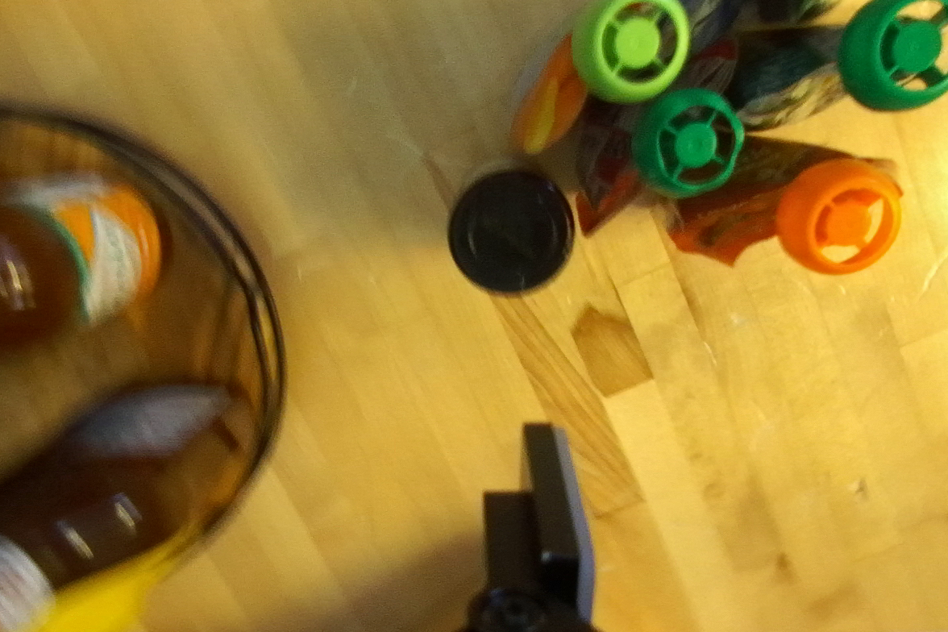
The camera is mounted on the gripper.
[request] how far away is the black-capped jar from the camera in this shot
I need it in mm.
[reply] 293
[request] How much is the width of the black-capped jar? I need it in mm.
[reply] 45
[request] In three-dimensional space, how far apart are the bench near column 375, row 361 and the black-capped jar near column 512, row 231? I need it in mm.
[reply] 149
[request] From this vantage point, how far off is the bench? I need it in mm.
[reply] 424
